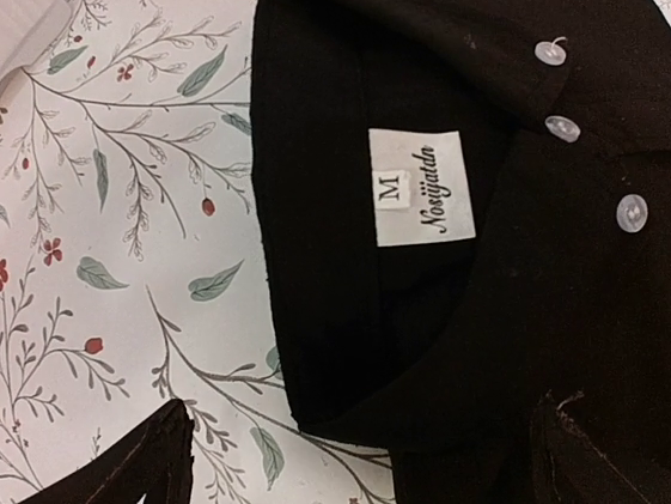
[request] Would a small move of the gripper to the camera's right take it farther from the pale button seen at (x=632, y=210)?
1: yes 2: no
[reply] 2: no
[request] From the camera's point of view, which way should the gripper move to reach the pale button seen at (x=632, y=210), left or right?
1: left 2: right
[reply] 2: right
